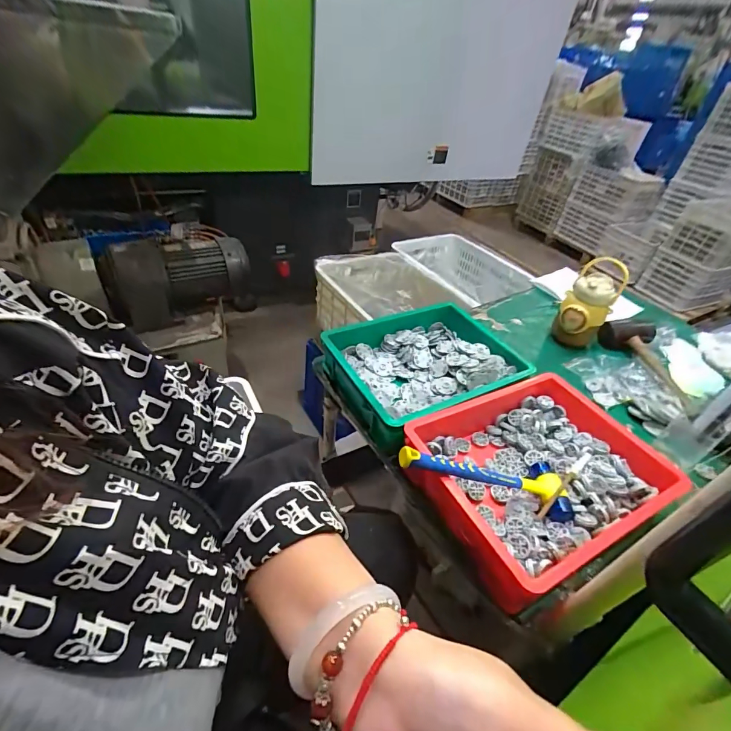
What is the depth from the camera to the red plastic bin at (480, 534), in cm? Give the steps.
Edges: (492, 599), (678, 466)
Physical size across the view ~ 35.6 cm
Size in pixels = sqrt((678 - 492)**2 + (599 - 466)**2) = 229 px
Focal length ~ 380 px
Depth = focal length * physical size / size in pixels = 380 * 35.6 / 229 = 59.1 cm
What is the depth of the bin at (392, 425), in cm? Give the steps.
Edges: (347, 407), (485, 327)
Physical size across the view ~ 31.9 cm
Size in pixels = sqrt((485 - 347)**2 + (407 - 327)**2) = 160 px
Depth = focal length * physical size / size in pixels = 380 * 31.9 / 160 = 75.8 cm
